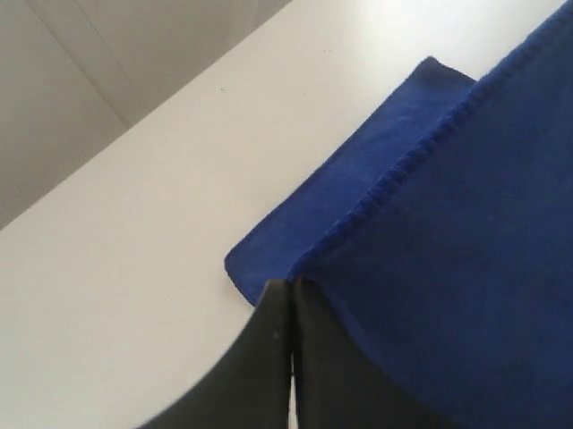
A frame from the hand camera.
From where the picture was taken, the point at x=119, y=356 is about 0.364 m away.
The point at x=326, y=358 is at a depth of 0.079 m.
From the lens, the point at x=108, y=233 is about 0.428 m away.
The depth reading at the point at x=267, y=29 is 0.535 m.
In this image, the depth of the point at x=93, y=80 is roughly 0.521 m.
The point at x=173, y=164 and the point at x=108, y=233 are 0.093 m apart.
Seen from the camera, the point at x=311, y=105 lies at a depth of 0.460 m.
